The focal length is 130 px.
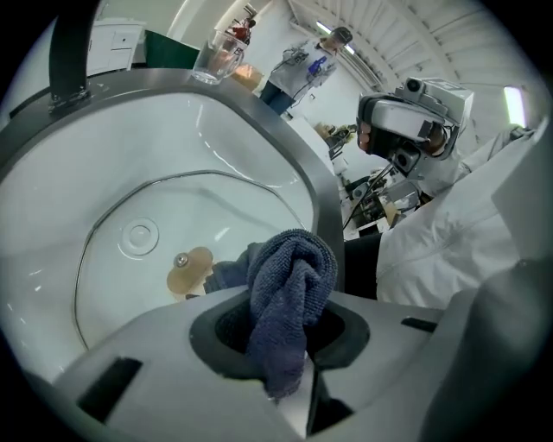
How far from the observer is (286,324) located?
2.03 inches

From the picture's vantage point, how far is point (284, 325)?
5.1cm
